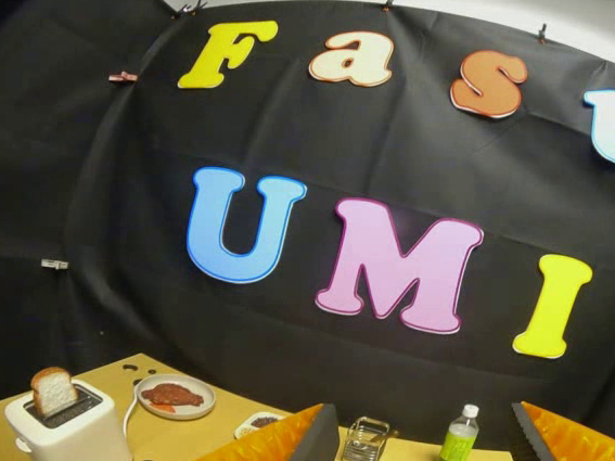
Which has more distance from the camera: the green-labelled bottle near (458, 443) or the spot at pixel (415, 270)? The spot at pixel (415, 270)
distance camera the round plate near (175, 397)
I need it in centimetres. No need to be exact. 73 centimetres
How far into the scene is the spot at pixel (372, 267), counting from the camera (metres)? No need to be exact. 0.82 metres
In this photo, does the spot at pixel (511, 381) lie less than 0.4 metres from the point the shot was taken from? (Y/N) N
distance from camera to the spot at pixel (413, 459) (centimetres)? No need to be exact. 61 centimetres
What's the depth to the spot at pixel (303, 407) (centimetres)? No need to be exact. 84 centimetres
